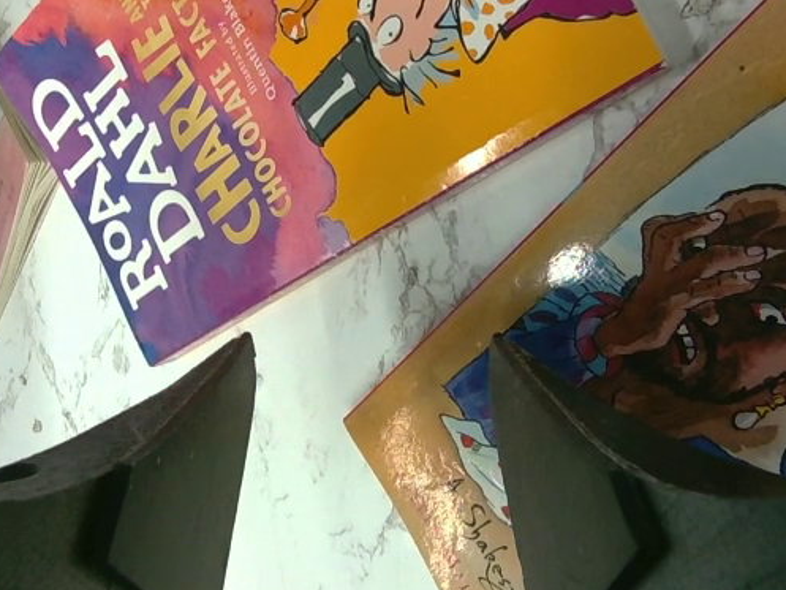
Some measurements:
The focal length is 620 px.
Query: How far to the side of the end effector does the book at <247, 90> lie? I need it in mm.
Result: 36 left
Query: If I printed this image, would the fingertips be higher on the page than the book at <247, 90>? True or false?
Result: False
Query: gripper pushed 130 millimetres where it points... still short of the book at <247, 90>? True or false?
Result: False
